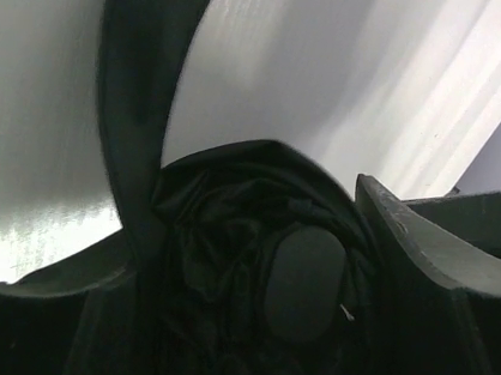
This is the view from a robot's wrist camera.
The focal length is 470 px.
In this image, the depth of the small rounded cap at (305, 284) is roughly 9cm.
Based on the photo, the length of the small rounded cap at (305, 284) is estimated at 2cm.
